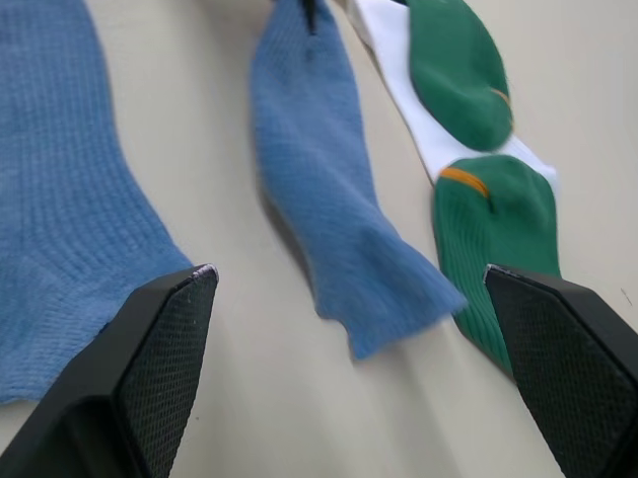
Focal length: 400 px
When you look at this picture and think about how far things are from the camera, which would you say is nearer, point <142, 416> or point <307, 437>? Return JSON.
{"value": "point <142, 416>"}
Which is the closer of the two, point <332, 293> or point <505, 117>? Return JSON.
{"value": "point <332, 293>"}
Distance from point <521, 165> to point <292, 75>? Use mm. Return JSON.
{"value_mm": 137}
